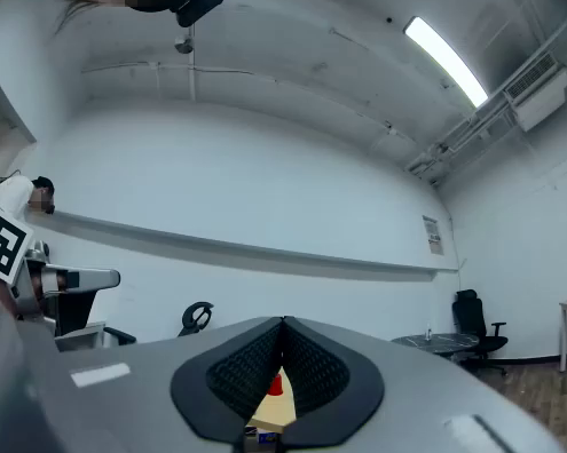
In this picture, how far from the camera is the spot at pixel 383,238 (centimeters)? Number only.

160.4

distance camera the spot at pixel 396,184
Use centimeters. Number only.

206.4

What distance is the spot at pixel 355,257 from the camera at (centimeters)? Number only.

141.2

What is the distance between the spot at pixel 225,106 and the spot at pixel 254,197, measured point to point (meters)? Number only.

1.271

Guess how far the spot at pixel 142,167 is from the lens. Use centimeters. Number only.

118.8

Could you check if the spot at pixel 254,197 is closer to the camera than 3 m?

Yep.

